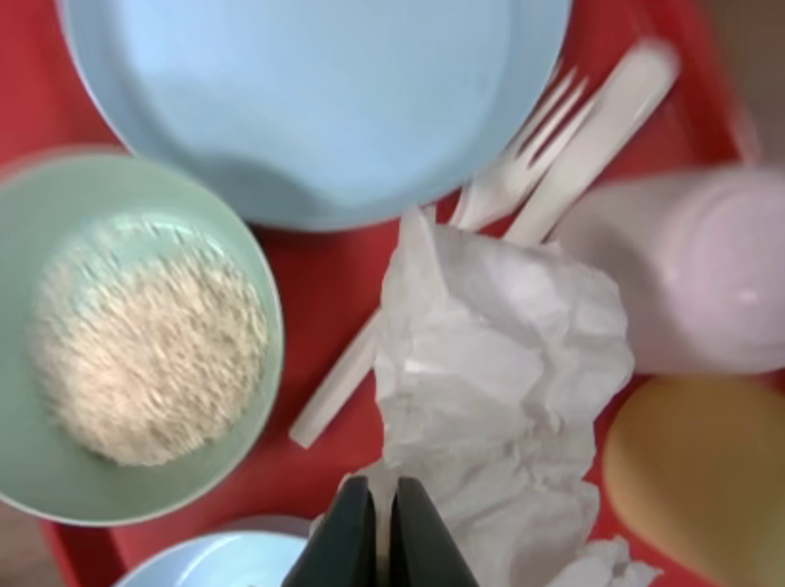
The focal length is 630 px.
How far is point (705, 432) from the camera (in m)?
0.200
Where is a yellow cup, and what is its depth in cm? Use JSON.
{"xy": [761, 493], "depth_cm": 16.9}
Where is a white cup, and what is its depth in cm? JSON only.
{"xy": [722, 244], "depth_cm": 16.3}
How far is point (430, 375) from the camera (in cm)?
12.2
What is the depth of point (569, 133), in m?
0.240
